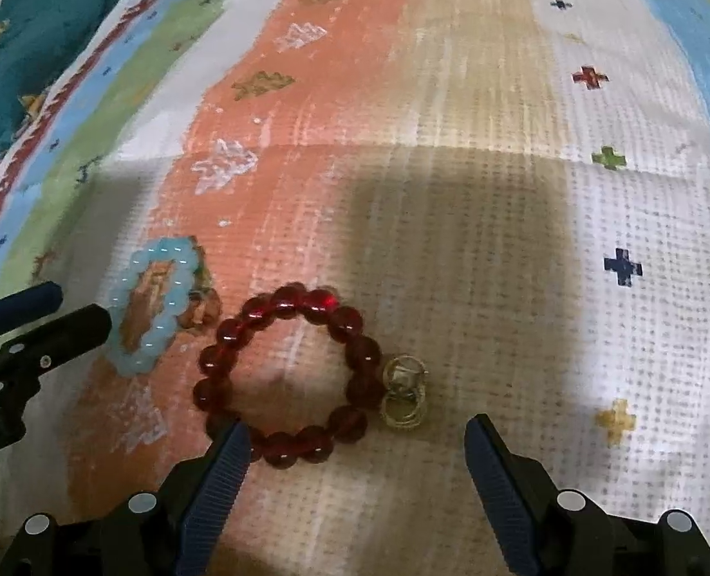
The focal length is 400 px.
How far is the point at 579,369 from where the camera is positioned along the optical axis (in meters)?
0.118

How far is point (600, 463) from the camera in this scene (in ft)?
0.337

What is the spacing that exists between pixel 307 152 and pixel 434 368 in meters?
0.121

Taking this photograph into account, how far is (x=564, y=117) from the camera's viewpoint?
161 mm

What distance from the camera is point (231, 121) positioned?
0.216m

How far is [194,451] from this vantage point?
0.139m

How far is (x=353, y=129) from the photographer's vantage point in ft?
0.614

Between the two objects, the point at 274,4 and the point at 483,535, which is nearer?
the point at 483,535

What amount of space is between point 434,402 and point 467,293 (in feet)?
0.134

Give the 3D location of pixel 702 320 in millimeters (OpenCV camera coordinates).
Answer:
(133, 8, 108)

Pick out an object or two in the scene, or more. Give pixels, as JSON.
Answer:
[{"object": "red bracelet", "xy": [288, 373]}]

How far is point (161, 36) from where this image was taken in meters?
0.331

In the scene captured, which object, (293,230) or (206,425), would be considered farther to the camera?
(293,230)

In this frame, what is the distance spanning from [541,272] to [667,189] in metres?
0.081

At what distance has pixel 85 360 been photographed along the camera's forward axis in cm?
17.2

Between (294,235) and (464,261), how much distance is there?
0.237 ft

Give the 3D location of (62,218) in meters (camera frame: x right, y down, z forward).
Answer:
(-0.219, -0.059, 0.235)
